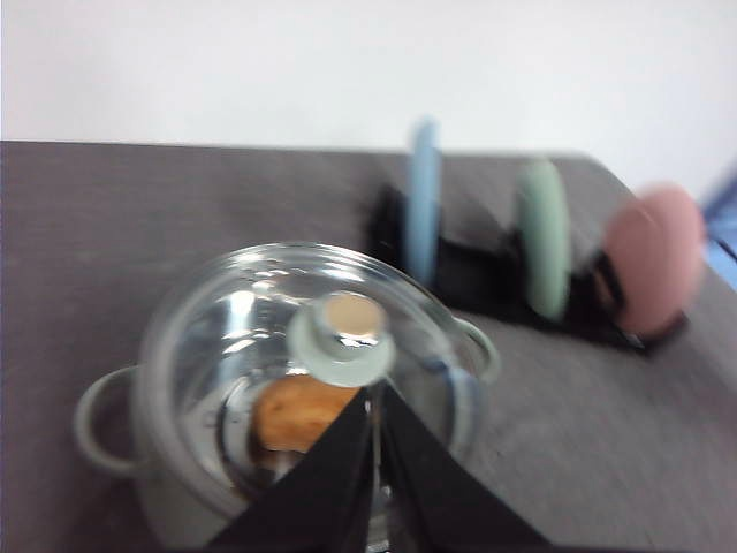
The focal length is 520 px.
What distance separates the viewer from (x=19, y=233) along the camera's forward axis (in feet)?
1.79

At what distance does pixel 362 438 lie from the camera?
3.91 inches

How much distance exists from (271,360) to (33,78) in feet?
1.44

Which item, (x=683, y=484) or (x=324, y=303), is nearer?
(x=324, y=303)

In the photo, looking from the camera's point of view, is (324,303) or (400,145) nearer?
(324,303)

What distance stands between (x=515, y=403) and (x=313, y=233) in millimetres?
328

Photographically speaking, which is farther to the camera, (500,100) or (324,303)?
(500,100)

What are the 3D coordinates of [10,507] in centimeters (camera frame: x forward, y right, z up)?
(37.5, -26.9, -16.7)

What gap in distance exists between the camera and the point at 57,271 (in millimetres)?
529

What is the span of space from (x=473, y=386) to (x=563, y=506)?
0.666 feet

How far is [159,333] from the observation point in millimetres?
348

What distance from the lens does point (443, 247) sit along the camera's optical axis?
2.410ft

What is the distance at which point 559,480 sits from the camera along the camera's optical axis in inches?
21.08

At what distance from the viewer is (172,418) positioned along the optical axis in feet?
1.05

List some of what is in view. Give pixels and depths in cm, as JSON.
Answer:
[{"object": "orange-brown potato", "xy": [297, 413], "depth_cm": 38.6}, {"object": "pink plate", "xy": [651, 259], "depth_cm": 61.7}]

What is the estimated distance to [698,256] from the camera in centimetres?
57.9

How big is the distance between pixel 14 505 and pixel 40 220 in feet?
1.02

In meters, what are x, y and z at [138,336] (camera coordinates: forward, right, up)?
(0.505, -0.235, -0.059)
